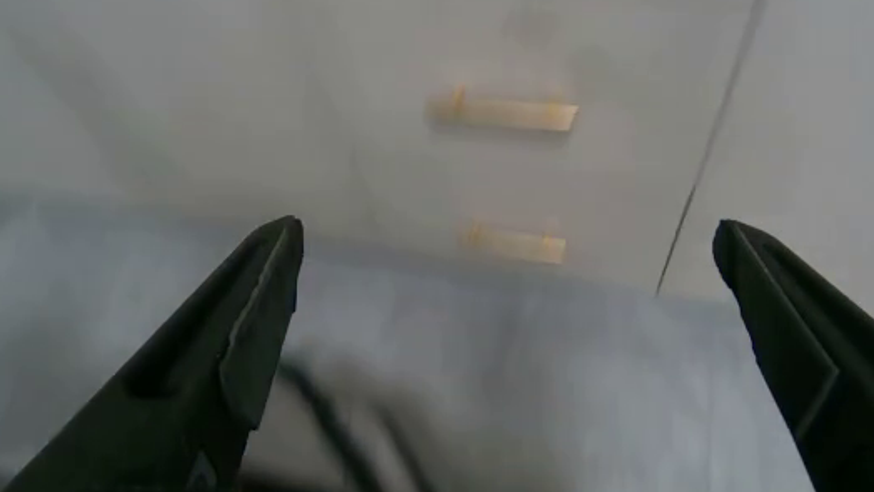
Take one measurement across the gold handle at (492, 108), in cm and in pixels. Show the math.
True size ≈ 14.3 cm
Endpoints: (429, 102), (572, 116)
Size in pixels = √((572 − 429)² + (116 − 102)²) = 144 px
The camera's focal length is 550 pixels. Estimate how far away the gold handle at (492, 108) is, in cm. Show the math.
Distance = focal length × true size ÷ size in pixels = 550 × 14.3 ÷ 144 = 54.6 cm
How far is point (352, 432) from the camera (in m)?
0.781
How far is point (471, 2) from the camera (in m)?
0.451
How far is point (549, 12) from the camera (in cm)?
44.3
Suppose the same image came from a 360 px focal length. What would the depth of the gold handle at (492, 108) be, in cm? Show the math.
Distance = focal length × true size ÷ size in pixels = 360 × 14.3 ÷ 144 = 35.8 cm
